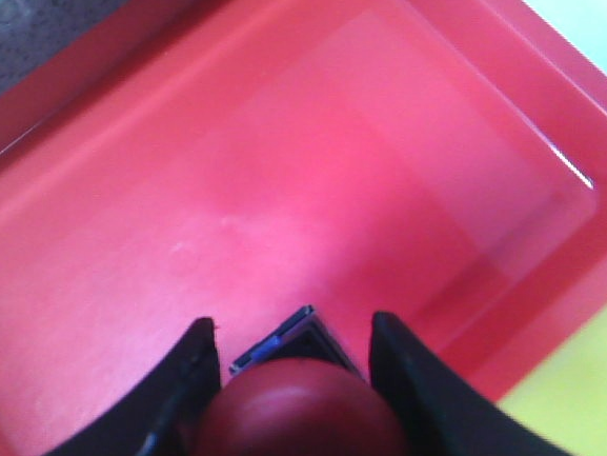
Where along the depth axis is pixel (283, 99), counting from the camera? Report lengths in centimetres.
It's roughly 26.4 centimetres from the lens.
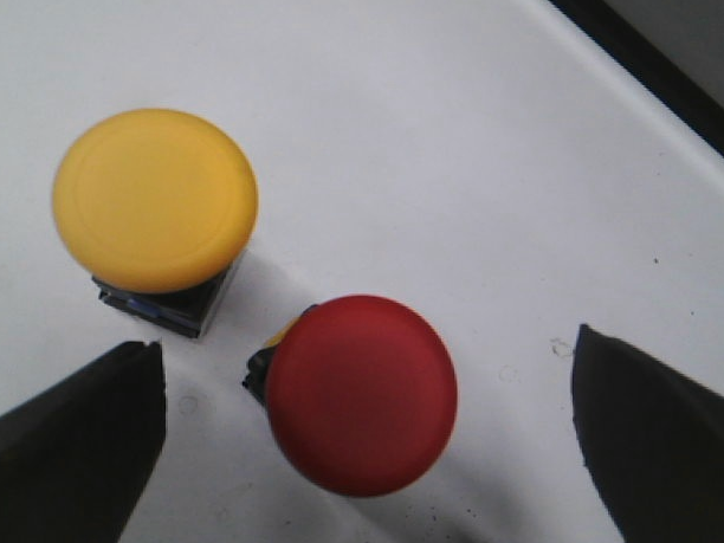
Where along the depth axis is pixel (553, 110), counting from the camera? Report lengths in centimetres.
It's roughly 23.3 centimetres from the lens.
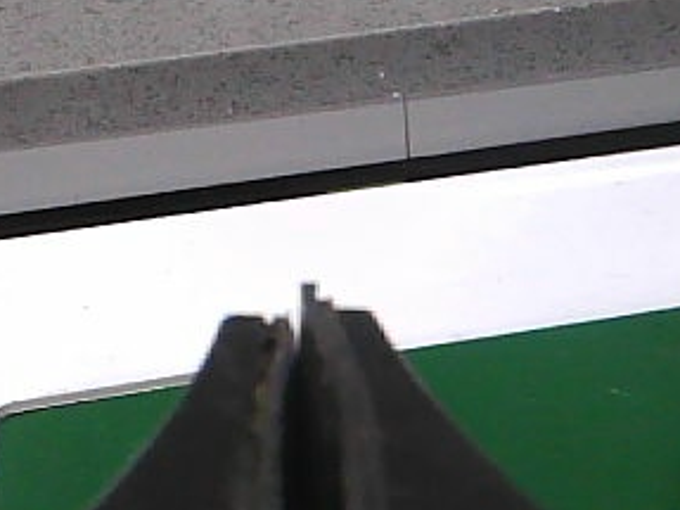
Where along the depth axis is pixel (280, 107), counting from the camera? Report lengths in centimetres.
It's roughly 58.2 centimetres from the lens.
